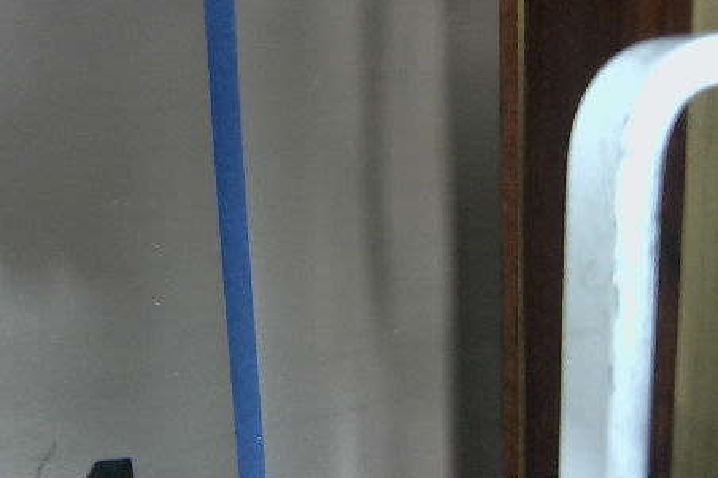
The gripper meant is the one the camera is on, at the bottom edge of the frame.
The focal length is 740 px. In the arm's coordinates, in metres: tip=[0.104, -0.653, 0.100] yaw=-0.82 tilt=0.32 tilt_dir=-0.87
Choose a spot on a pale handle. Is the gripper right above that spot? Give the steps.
Pale handle: at (610, 300)
Going straight down, the gripper lands at: (240, 336)
Gap right in the picture ≈ 0.040 m
Gap up in the picture ≈ 0.042 m
Picture right, in the arm's axes = (cos(yaw), sin(yaw)) = (cos(-0.82), sin(-0.82)) = (0.682, -0.731)
Picture up, in the arm's axes = (-sin(yaw), cos(yaw)) = (0.731, 0.682)
Move = gap right · picture right + gap up · picture up = 0.040 · (0.682, -0.731) + 0.042 · (0.731, 0.682) = (0.058, -0.001) m
Target = tip + move = (0.104, -0.653) + (0.058, -0.001) = (0.162, -0.654) m
Length of the move = √(0.058² + (-0.001)²) = 0.058 m
Lined up (within 0.02 m)? 0.058 ≥ 0.02, so no
